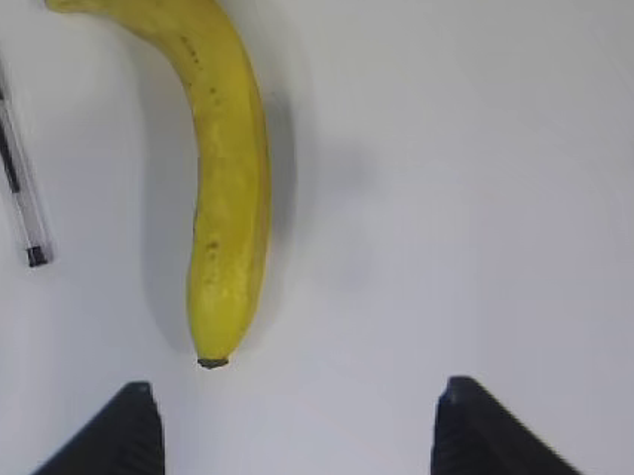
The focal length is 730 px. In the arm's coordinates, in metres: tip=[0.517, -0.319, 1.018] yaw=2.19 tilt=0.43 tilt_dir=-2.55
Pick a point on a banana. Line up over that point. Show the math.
Banana: at (227, 144)
Going straight down, the gripper lands at: (278, 303)
Offset right in the image ≈ -0.022 m
Offset up in the image ≈ 0.072 m
Image right, in the arm's axes = (cos(yaw), sin(yaw)) = (cos(2.19), sin(2.19)) = (-0.580, 0.814)
Image up, in the arm's axes = (-sin(yaw), cos(yaw)) = (-0.814, -0.580)
Move = offset right × image right + offset up × image up = -0.022 × (-0.580, 0.814) + 0.072 × (-0.814, -0.580) = (-0.046, -0.060) m
Target = tip + move = (0.517, -0.319) + (-0.046, -0.060) = (0.471, -0.379) m
Length of the move = √((-0.046)² + (-0.060)²) = 0.076 m
Lined up already (within 0.02 m)? 0.076 ≥ 0.02, so no
